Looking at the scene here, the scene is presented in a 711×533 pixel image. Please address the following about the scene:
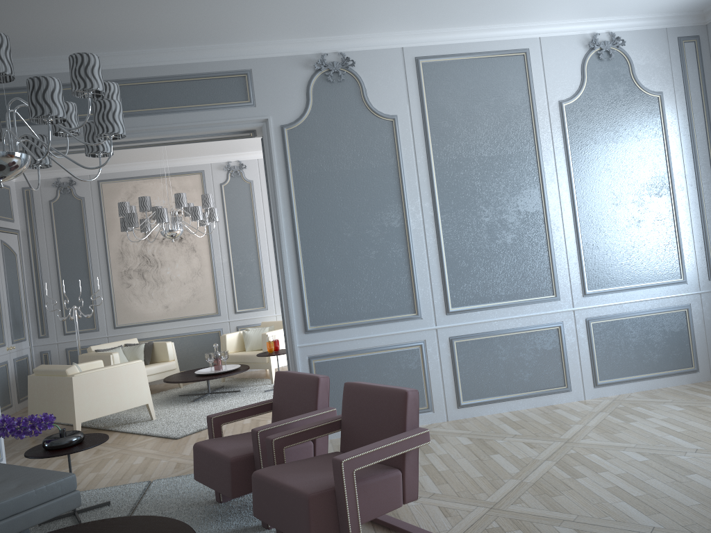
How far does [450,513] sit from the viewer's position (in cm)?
278

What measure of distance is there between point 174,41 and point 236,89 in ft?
1.62

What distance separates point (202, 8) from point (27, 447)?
3.81m

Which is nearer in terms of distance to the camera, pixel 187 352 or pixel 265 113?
pixel 265 113

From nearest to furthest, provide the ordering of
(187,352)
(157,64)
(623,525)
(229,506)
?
(623,525) < (229,506) < (157,64) < (187,352)

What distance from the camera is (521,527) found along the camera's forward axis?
8.38 ft

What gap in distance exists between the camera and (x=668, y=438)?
3.43m

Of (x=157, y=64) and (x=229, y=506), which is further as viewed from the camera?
(x=157, y=64)

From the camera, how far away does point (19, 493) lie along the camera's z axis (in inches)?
103

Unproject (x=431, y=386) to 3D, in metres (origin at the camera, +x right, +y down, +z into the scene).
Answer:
(0.53, 0.92, 4.32)

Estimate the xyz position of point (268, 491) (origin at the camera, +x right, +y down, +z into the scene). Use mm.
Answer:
(-346, 934, 2442)

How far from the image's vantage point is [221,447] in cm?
299

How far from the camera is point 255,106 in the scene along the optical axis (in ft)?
13.9

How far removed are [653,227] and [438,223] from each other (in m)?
1.64

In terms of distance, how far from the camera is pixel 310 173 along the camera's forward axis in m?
4.26

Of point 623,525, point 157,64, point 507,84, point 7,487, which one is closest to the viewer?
point 623,525

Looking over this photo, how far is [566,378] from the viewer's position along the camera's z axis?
4.43m

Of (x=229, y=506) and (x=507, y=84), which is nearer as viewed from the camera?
(x=229, y=506)

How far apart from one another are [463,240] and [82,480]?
2.99 metres

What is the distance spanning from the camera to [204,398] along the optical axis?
6217mm

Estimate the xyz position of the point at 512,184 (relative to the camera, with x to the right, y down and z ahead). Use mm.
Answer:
(1128, -515, 4435)

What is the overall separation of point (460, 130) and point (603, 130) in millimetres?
1086

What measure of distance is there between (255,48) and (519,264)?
239 cm
